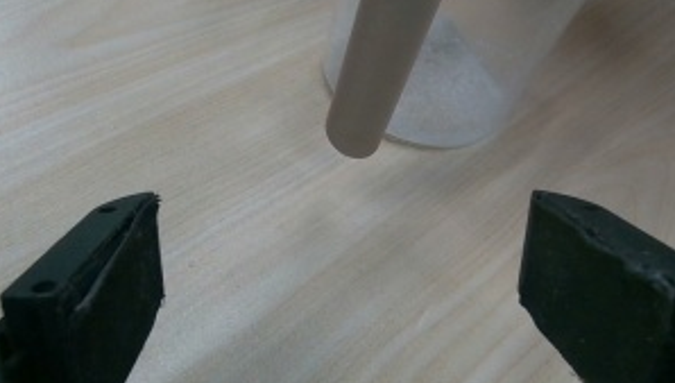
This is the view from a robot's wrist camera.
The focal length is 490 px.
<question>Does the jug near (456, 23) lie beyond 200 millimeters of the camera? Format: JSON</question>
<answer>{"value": false}</answer>
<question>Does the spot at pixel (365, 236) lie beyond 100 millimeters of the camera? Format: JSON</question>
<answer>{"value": true}</answer>
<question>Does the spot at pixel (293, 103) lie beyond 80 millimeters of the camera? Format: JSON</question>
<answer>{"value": true}</answer>
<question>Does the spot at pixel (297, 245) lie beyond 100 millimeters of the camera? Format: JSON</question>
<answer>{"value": true}</answer>
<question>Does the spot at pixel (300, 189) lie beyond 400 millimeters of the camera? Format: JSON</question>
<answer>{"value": false}</answer>
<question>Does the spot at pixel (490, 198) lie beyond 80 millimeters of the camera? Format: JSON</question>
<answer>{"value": true}</answer>
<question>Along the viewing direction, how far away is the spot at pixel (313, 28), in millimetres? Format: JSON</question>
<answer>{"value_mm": 220}</answer>
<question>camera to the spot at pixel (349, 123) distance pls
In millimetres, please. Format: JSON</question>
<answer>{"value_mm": 139}</answer>
